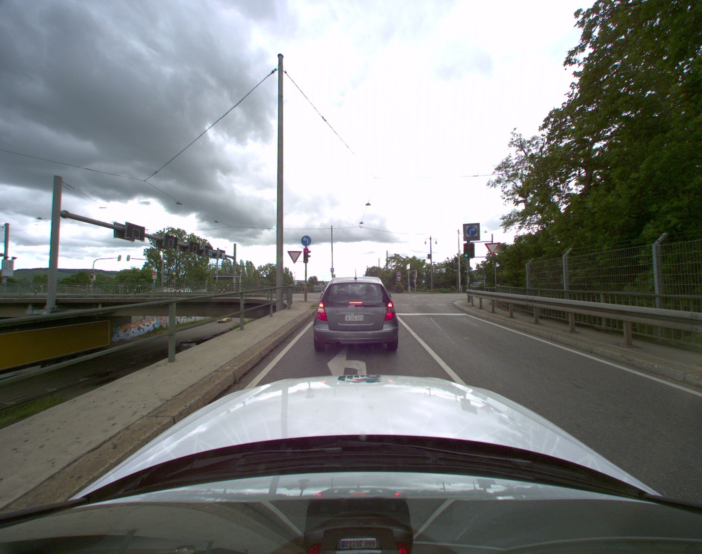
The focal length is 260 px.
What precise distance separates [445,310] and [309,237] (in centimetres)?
855

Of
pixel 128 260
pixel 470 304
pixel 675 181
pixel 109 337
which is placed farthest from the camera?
pixel 128 260

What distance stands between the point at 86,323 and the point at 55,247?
15.0 metres

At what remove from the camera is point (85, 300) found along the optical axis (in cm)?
1689

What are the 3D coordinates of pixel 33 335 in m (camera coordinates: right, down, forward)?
(-27.66, 5.08, 22.57)

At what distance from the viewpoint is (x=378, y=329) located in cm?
514

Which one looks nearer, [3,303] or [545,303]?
[545,303]

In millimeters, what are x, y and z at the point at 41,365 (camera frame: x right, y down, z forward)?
(-27568, 7785, 23055)

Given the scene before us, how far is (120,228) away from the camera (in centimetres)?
2132

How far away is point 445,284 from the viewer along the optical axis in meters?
57.1

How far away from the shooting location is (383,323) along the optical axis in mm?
5195

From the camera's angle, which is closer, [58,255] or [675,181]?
[675,181]

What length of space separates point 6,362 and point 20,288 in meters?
9.21

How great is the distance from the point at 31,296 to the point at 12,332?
565 centimetres

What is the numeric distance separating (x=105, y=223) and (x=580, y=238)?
97.1 feet

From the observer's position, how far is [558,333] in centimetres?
644

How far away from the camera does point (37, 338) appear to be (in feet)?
75.0

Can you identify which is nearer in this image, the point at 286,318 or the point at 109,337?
the point at 286,318

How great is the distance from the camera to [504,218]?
63.5 ft

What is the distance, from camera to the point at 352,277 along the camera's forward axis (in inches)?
228

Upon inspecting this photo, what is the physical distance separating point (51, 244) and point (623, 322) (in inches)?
1085

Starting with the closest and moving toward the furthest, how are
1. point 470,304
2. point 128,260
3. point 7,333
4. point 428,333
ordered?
point 428,333 < point 470,304 < point 7,333 < point 128,260

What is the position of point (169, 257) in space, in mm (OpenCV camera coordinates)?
(-49773, -4797, 70107)
